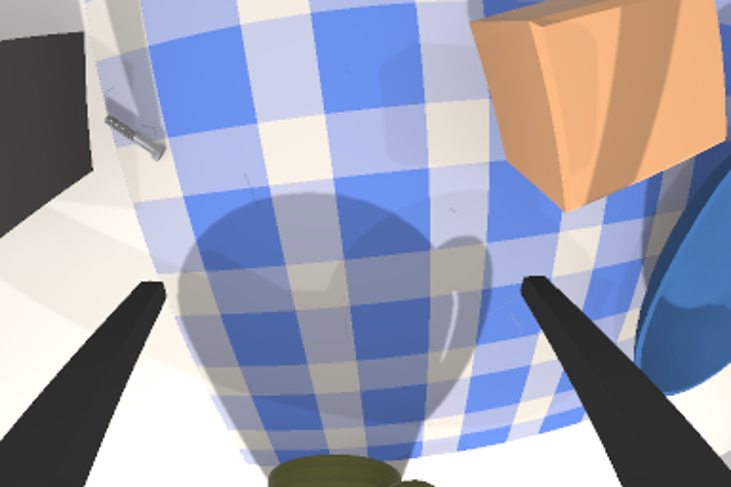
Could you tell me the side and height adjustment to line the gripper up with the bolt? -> 5.8 cm left, 3.4 cm up.
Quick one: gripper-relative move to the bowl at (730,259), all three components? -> 17.9 cm right, 1.1 cm down, 1.5 cm forward.
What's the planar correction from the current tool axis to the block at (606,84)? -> 4.7 cm right, 5.5 cm up.
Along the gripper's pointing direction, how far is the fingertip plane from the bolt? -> About 2.2 cm.
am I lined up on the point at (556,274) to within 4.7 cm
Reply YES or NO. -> NO.
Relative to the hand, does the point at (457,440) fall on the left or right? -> Right.
